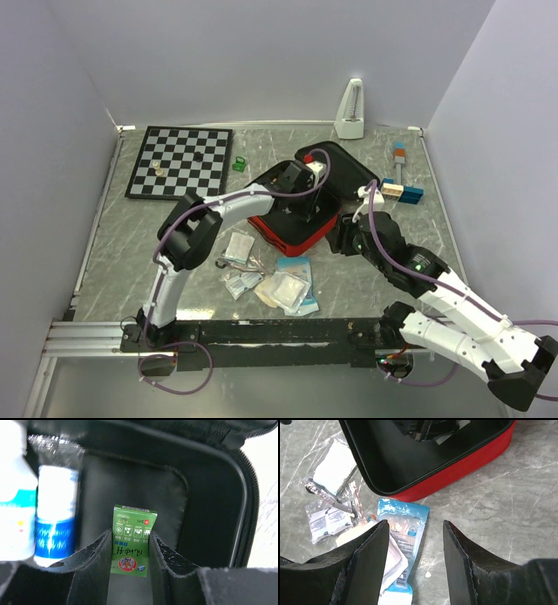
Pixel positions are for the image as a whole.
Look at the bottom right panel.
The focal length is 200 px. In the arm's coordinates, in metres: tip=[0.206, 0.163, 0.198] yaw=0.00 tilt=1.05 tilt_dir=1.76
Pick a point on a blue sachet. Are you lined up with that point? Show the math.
Blue sachet: pixel (397, 515)
Going straight down, the gripper lands at: (456, 527)
Gap right in the picture ≈ -0.100 m
Gap up in the picture ≈ 0.020 m
Picture right, in the arm's axes = (cos(yaw), sin(yaw)) = (cos(0.00), sin(0.00)) = (1.000, 0.000)
Picture up, in the arm's axes = (-sin(yaw), cos(yaw)) = (0.000, 1.000)
Move = gap right · picture right + gap up · picture up = -0.100 · (1.000, 0.000) + 0.020 · (0.000, 1.000) = (-0.100, 0.020) m
Target = tip + move = (0.206, 0.163) + (-0.100, 0.020) = (0.106, 0.183) m
Length of the move = √((-0.100)² + 0.020²) = 0.102 m
Lined up (within 0.02 m)? 0.102 ≥ 0.02, so no
